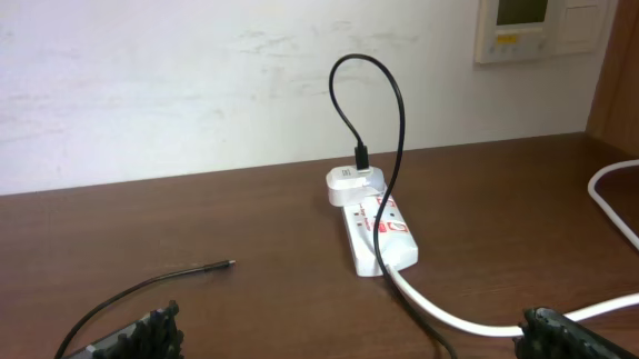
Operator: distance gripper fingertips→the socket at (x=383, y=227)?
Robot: Estimated at 29.7 centimetres.
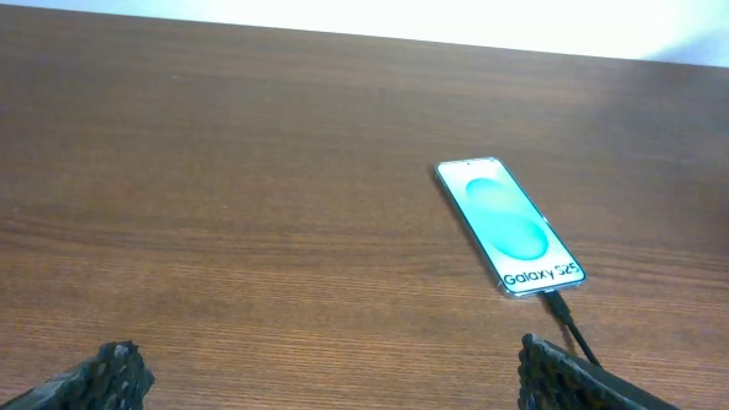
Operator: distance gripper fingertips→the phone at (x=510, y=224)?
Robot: Estimated at 28.5 centimetres.
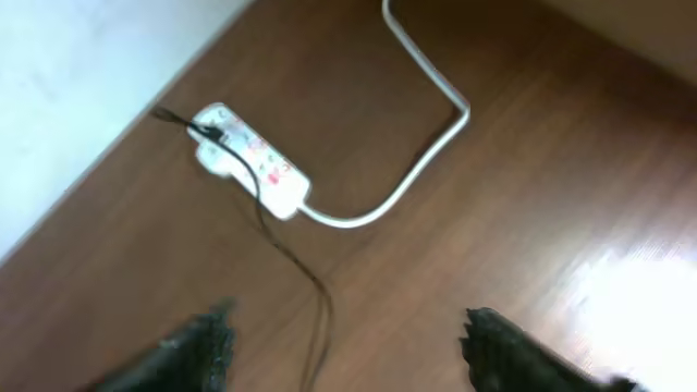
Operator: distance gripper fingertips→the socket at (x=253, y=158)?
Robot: Estimated at 43.0 centimetres.
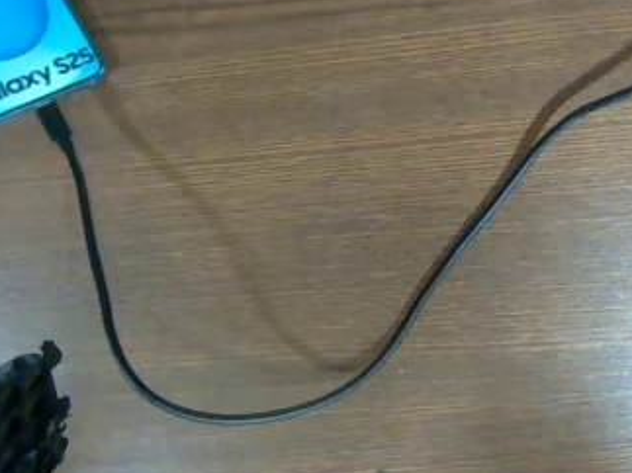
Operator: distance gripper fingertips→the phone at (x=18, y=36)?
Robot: Estimated at 29.9 centimetres.
